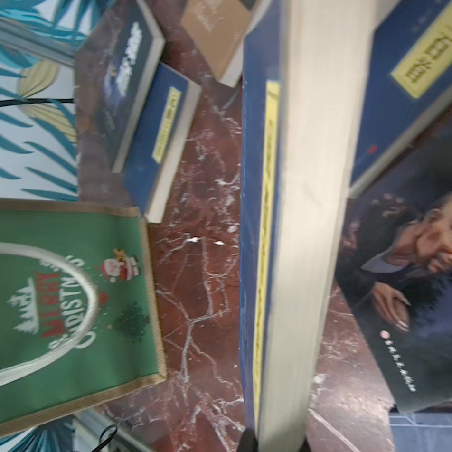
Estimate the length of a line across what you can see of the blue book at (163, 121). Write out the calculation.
Real size ≈ 18.3 cm
Opposite edges: (138, 206), (179, 73)
Size in pixels = √((179 - 138)² + (206 - 73)²) = 139 px
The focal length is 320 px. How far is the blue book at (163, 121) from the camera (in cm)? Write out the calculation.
Distance = focal length · real size / size in pixels = 320 · 18.3 / 139 = 42.1 cm
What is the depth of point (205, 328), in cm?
41.2
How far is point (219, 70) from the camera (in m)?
0.34
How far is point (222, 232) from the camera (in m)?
0.38
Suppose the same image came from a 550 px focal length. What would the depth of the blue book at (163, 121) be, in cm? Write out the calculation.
Distance = focal length · real size / size in pixels = 550 · 18.3 / 139 = 72.4 cm
